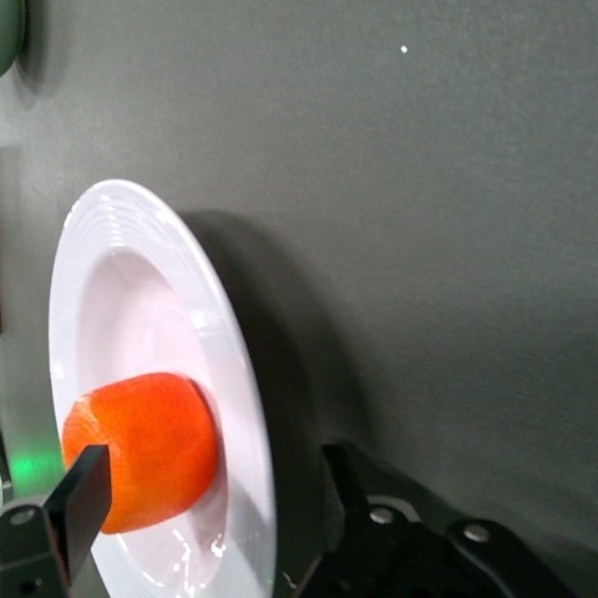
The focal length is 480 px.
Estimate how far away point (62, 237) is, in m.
0.264
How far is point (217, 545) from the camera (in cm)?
19.8
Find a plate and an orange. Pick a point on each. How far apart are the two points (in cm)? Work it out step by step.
Plate: pixel (138, 302), depth ≈ 24.9 cm
Orange: pixel (152, 417), depth ≈ 19.7 cm
Gap across the image ≈ 5.0 cm
Depth gap = 24.9 − 19.7 = 5.2 cm
Straight-line distance = √(gap across the image² + depth gap²) = √(5.0² + 5.2²) = 7.2 cm
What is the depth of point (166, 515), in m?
0.200
